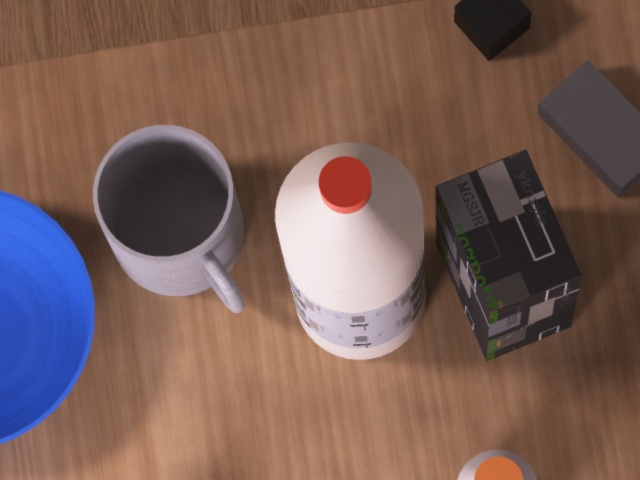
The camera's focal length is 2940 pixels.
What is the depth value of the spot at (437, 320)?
approx. 6.4 ft
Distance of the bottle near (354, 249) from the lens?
approx. 5.6 ft
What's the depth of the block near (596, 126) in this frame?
approx. 6.4 ft
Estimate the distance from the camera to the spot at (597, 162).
approx. 6.4 ft
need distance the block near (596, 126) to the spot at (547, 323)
approx. 0.5 ft
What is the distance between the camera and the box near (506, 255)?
approx. 5.9 ft
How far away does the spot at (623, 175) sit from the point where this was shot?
approx. 6.4 ft
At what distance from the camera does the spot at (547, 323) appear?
approx. 6.3 ft
